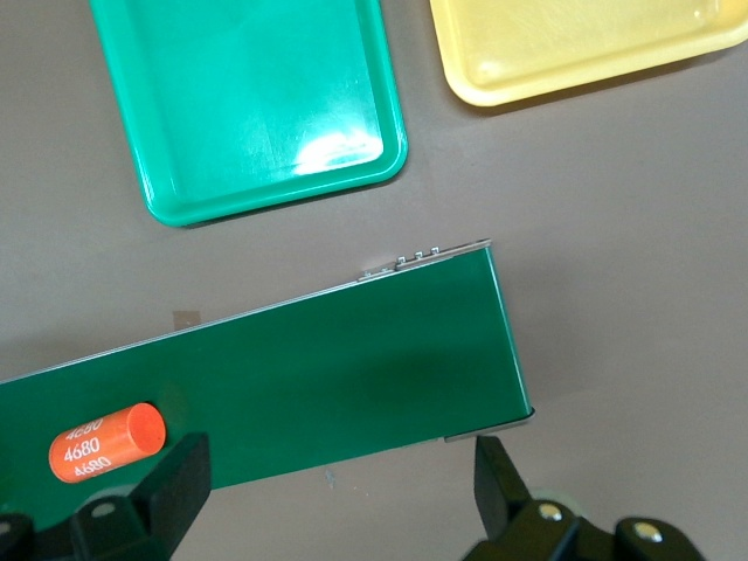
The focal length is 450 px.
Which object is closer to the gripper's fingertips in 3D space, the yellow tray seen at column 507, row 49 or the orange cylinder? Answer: The orange cylinder.
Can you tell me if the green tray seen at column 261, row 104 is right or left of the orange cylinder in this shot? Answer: Right.
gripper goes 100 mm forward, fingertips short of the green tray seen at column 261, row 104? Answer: Yep.
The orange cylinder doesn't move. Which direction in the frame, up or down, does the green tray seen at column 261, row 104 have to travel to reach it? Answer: Down.
